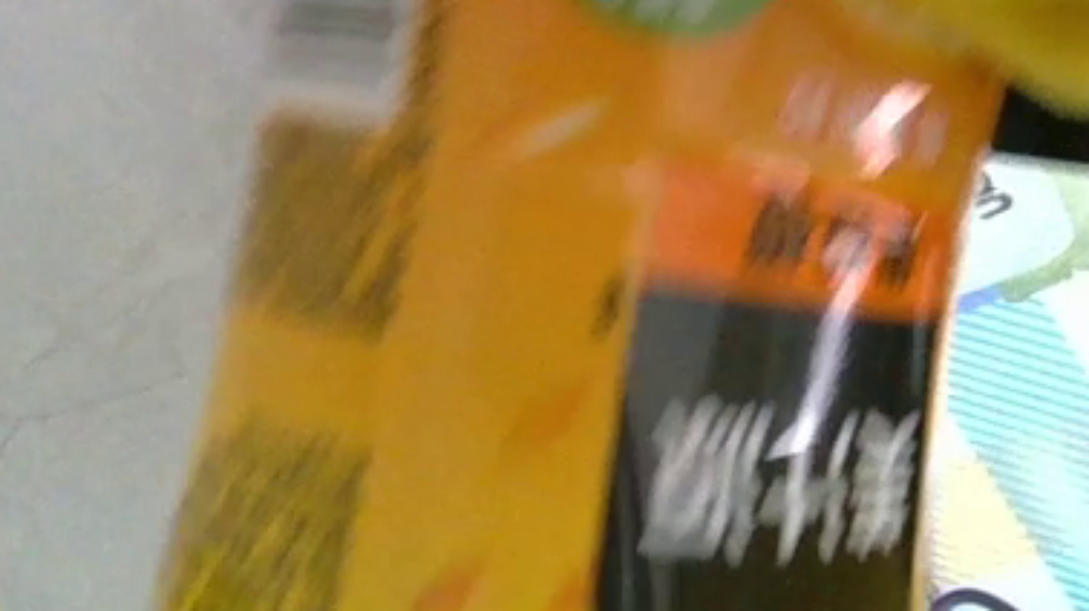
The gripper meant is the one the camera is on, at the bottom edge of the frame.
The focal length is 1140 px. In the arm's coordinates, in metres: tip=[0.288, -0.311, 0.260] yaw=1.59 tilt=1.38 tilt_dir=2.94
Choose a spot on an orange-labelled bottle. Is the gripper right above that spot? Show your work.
Orange-labelled bottle: pixel (496, 341)
Spot straight below the gripper: (549, 596)
Offset right in the image: about -0.027 m
Offset up in the image: about 0.000 m
Image right, in the arm's axes = (cos(yaw), sin(yaw)) = (cos(1.59), sin(1.59)) = (-0.019, 1.000)
Image up, in the arm's axes = (-sin(yaw), cos(yaw)) = (-1.000, -0.019)
Move = offset right * image right + offset up * image up = -0.027 * (-0.019, 1.000) + 0.000 * (-1.000, -0.019) = (0.001, -0.027) m
Goal = tip + move = (0.288, -0.311) + (0.001, -0.027) = (0.289, -0.338) m
Distance to move = sqrt(0.001^2 + (-0.027)^2) = 0.027 m
Lined up (within 0.02 m)? 0.027 >= 0.02, so no
